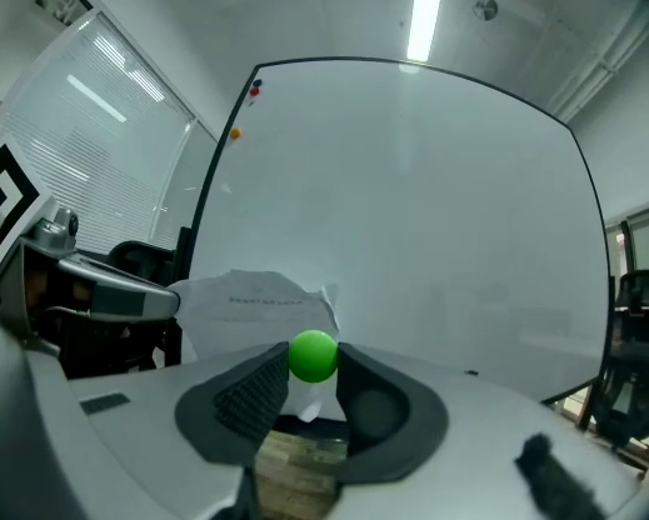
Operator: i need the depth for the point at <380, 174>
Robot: 32.4 cm.
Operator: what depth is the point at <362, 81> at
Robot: 36.6 cm.
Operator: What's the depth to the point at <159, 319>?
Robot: 12.2 cm.
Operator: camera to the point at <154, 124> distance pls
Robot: 94.0 cm.
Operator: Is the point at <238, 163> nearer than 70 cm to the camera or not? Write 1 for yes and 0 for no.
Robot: 1
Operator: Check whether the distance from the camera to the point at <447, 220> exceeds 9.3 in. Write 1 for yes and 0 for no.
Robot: 1
